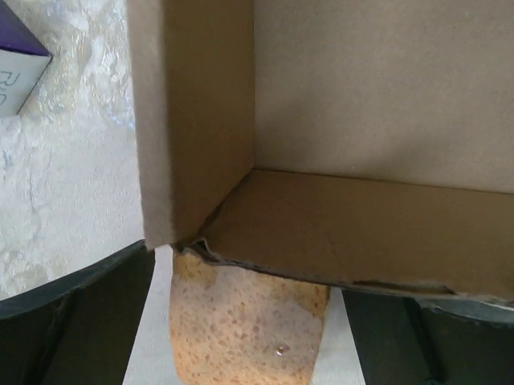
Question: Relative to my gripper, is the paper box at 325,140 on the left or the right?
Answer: Right

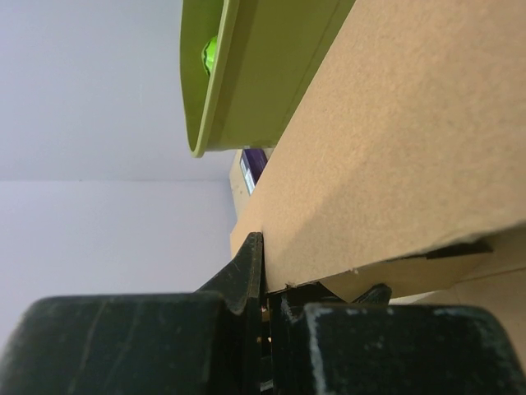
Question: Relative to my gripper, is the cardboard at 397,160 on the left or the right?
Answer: Right

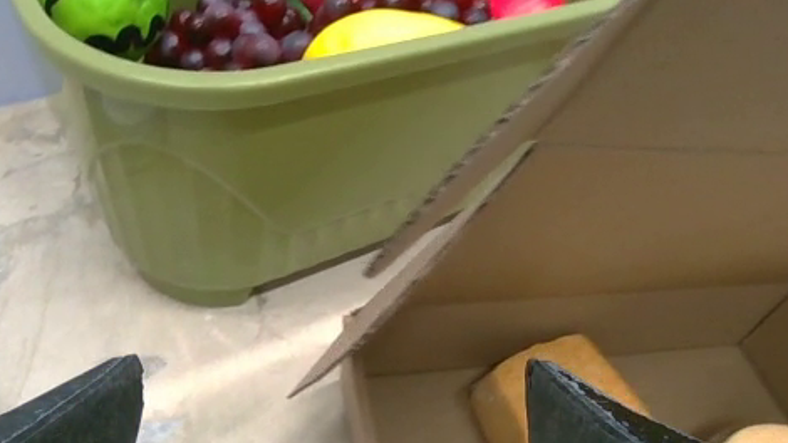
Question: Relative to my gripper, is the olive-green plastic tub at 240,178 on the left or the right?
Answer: Left

